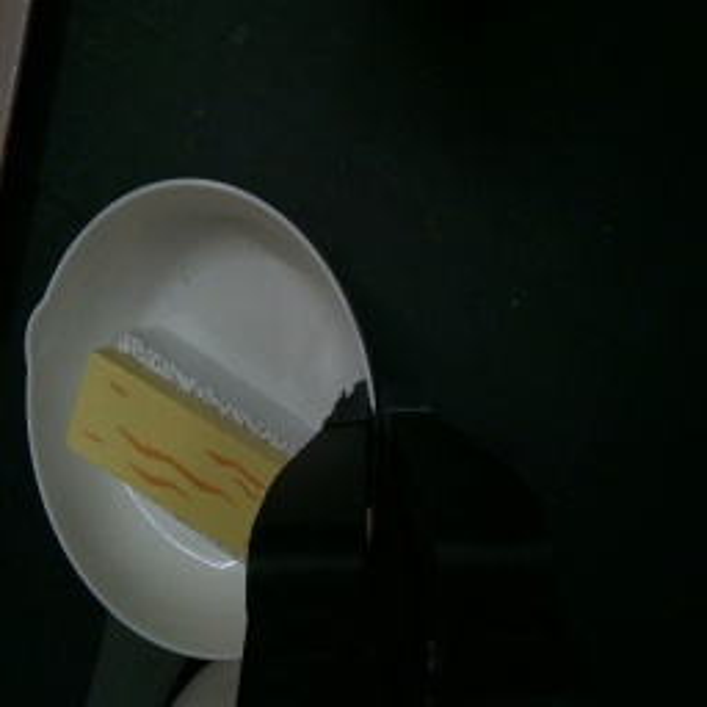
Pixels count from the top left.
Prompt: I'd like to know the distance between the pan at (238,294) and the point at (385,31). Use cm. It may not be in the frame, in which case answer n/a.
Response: The estimated distance from the point at (385,31) to the pan at (238,294) is 8.5 cm.

